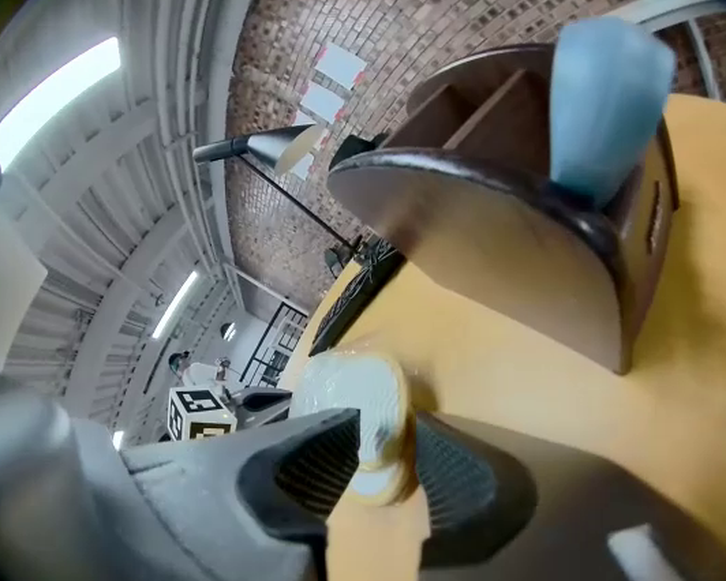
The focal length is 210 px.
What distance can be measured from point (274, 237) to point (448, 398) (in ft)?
10.249

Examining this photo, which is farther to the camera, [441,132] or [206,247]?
[206,247]

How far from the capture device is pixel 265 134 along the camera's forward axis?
14.90 inches

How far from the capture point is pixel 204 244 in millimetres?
3033

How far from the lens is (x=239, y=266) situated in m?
4.288

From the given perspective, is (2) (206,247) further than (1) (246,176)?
Yes

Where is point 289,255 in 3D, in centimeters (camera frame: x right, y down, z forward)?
(-110.9, -53.4, 308.5)

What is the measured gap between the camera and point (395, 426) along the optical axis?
0.336 feet

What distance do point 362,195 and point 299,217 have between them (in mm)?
2444

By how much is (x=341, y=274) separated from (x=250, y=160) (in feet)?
6.533

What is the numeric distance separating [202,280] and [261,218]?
272.2 cm

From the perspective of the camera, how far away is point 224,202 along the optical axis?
100.70 inches

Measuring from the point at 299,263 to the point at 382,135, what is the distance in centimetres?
241.9

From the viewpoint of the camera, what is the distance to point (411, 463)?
93 mm

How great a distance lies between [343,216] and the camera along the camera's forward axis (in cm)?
203.8

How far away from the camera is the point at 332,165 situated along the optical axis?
1.233 meters

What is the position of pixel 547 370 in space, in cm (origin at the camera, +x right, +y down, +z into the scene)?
(8.1, 3.4, 6.6)

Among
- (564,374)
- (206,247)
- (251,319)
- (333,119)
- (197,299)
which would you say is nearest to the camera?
(564,374)

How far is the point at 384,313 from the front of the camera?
0.810ft

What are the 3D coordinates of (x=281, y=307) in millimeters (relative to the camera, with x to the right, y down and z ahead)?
(-1844, 367, 4561)

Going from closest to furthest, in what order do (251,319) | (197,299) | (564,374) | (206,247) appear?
(564,374)
(206,247)
(197,299)
(251,319)

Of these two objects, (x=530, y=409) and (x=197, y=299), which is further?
(x=197, y=299)

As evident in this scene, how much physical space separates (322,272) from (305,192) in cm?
133.6
